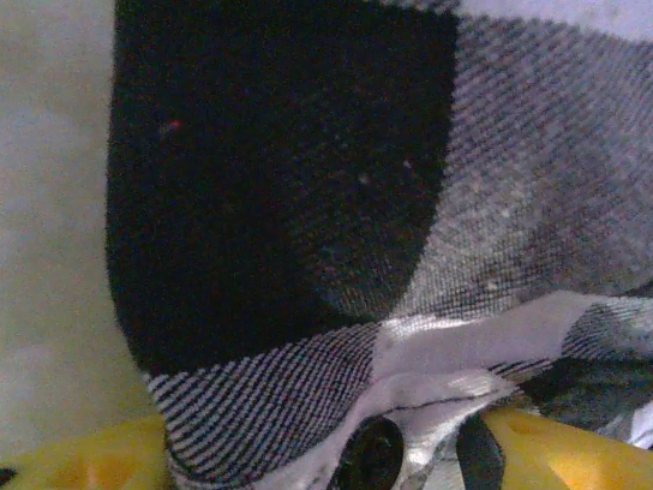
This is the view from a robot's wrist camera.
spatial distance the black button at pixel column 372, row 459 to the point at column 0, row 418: 6.2 centimetres
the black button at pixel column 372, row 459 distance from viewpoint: 7.2 centimetres
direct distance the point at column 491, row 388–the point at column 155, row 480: 5.1 centimetres
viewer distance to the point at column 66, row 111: 7.2 centimetres
